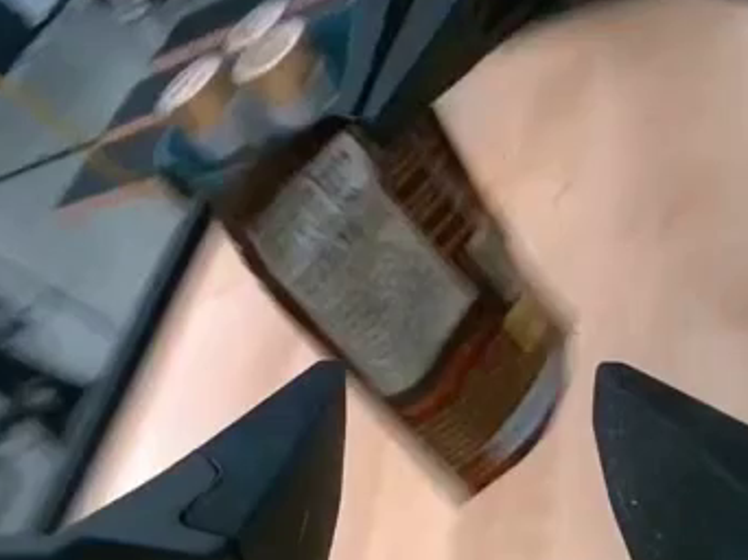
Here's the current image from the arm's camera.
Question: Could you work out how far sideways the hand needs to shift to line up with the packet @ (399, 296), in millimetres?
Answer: 12 left

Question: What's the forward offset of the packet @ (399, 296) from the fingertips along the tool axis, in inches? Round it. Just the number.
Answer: 3

